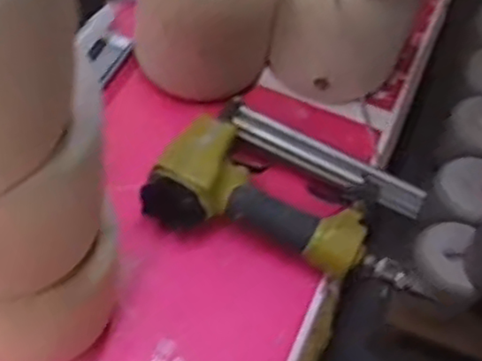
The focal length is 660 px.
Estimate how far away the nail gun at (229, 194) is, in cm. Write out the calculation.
Edge pixels: (141, 210), (426, 294)
True size: about 26.9 cm
Size in pixels = sqrt((426 - 141)^2 + (294 - 210)^2) = 297 px
Distance = focal length * true size / size in pixels = 660 * 26.9 / 297 = 59.8 cm
